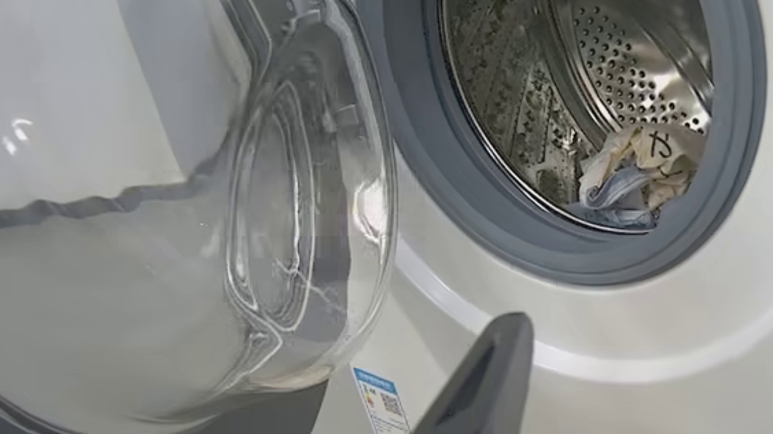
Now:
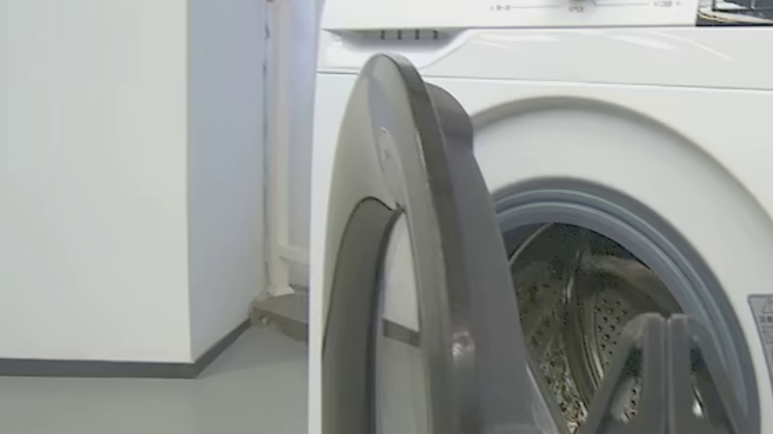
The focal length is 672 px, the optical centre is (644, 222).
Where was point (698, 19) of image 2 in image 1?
out of view
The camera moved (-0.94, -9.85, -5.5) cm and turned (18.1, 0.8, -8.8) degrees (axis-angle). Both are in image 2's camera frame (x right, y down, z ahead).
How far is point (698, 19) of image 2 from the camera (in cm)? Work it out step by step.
In image 1: out of view, so can't triangulate
Estimated depth ≈ 40.7 cm
